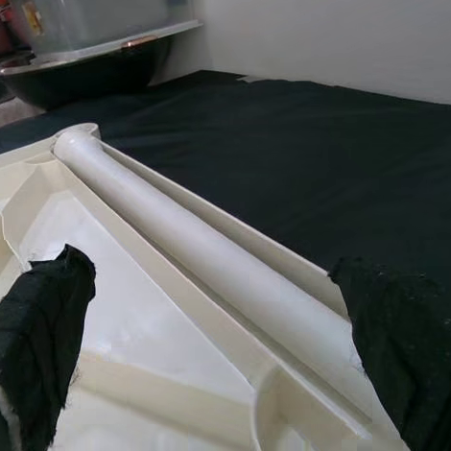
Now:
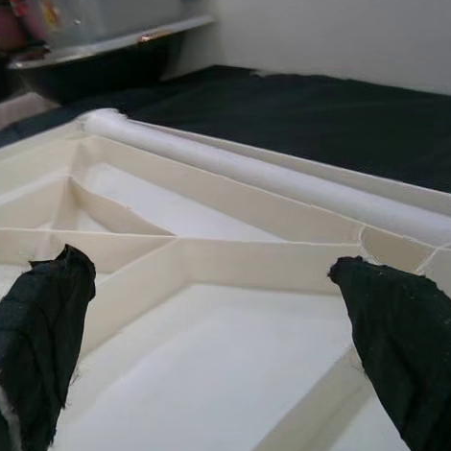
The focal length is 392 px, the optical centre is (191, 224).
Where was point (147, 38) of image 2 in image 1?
[131, 44]
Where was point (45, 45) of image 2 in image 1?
[31, 50]
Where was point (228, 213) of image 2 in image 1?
hidden
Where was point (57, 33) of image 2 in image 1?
[40, 38]
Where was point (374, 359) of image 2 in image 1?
on the gripper
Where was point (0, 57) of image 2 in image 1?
out of view
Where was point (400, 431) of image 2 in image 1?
on the gripper
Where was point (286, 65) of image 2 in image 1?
[273, 71]
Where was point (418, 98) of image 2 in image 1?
[406, 106]
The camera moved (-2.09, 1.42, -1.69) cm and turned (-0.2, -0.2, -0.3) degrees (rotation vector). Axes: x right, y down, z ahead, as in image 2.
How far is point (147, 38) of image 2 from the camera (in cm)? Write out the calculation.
Same point in image 1: (131, 44)
Lens distortion: small
Corrected for the turn = (131, 44) rotated by (0.2, 0.2, 0.3) degrees = (133, 42)
Disparity in x = 133 - 147 = -14 px
Pixels from centre = 133 - 191 = -58 px
Depth = (focal length · move right - pixels from centre · move ahead) / disparity = (392 · (-2.09) - (-58) · (-1.69)) / (-14) = (-819.28 - 98.02) / (-14) = -917.3 / (-14) = 65.5 cm
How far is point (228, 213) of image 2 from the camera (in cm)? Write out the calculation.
Same point in image 1: hidden, so can't triangulate
Depth ≈ 29.4 cm
